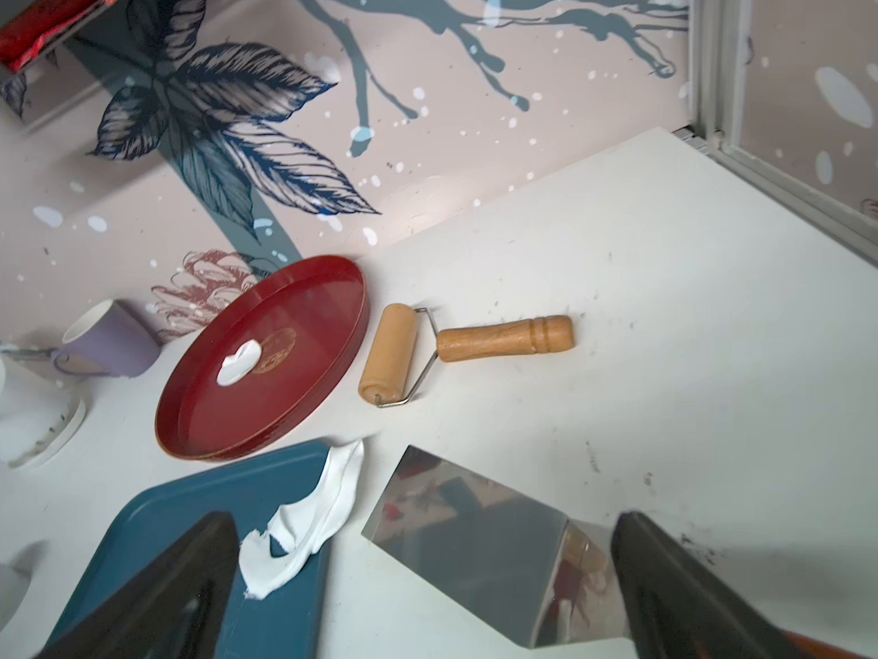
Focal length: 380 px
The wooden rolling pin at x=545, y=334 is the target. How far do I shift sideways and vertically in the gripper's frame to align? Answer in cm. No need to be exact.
Right 10 cm, down 6 cm.
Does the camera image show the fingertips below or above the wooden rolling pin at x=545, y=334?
Below.
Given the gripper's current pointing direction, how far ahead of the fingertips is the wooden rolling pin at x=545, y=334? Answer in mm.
Approximately 208 mm.
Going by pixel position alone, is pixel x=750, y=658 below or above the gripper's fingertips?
Below.
